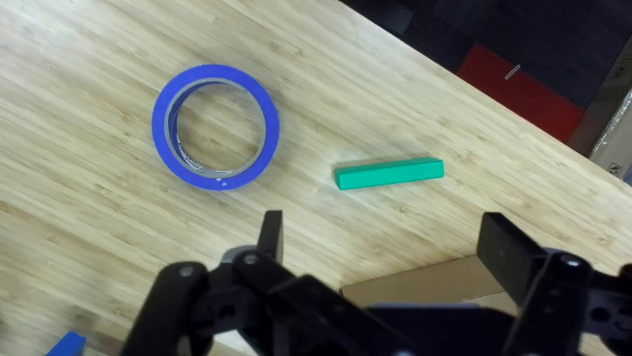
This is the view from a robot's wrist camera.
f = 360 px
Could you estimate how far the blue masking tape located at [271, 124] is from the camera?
297 millimetres
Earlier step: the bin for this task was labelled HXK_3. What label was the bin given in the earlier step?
The bin was labelled HXK_3.
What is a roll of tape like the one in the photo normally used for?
It is normally used for sticking things together or masking off surfaces.
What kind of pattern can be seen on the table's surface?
The table's surface has a streaky, light wood-grain pattern.
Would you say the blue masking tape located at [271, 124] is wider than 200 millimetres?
no
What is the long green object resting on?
The wooden tabletop.
